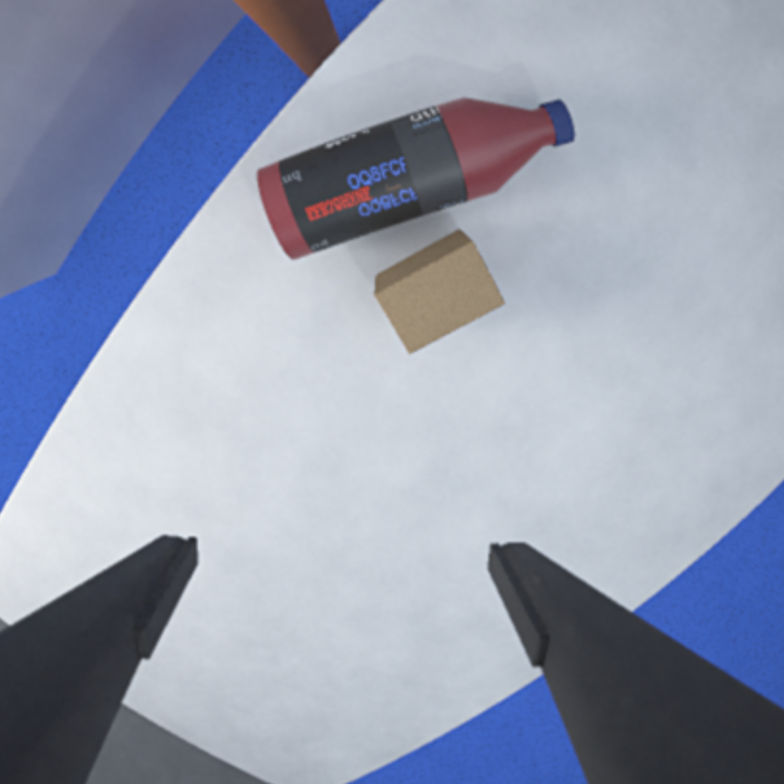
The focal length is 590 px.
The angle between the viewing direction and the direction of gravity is 23°.
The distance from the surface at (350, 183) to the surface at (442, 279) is 3.1 in.
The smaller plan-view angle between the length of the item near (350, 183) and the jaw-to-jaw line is 21°.
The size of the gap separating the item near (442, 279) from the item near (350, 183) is 0.8 in.
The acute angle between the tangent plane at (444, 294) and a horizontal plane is 0°.
